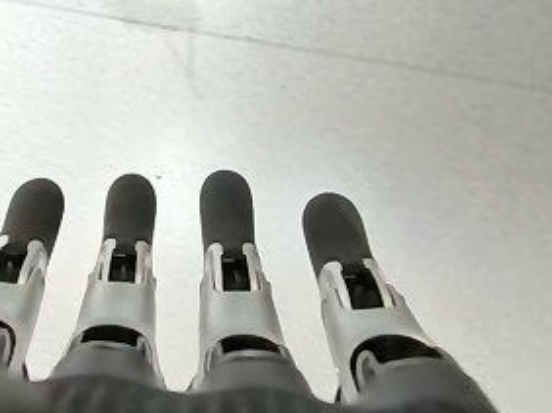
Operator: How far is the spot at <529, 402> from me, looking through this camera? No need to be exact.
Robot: About 93 centimetres.
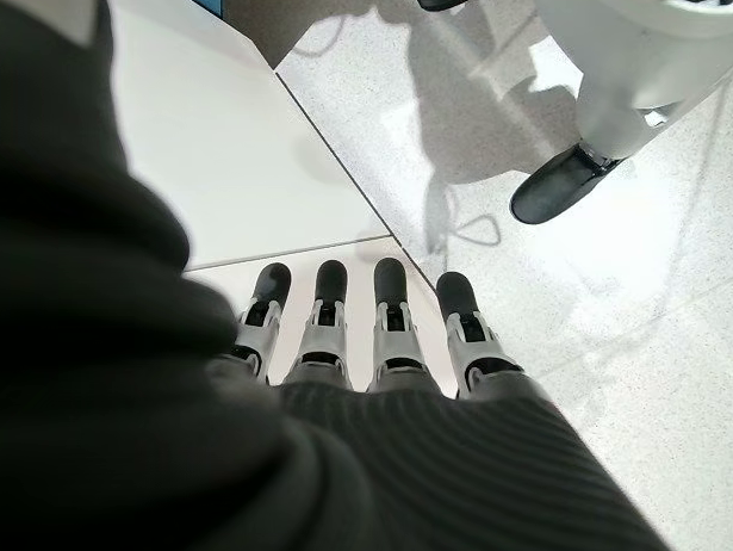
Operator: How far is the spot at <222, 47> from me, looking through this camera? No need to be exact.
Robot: About 43 centimetres.
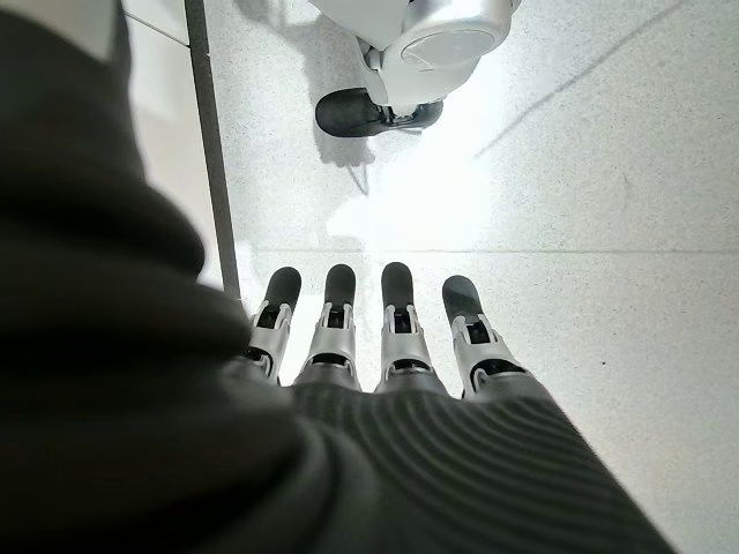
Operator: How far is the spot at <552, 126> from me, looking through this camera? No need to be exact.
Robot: About 46 centimetres.
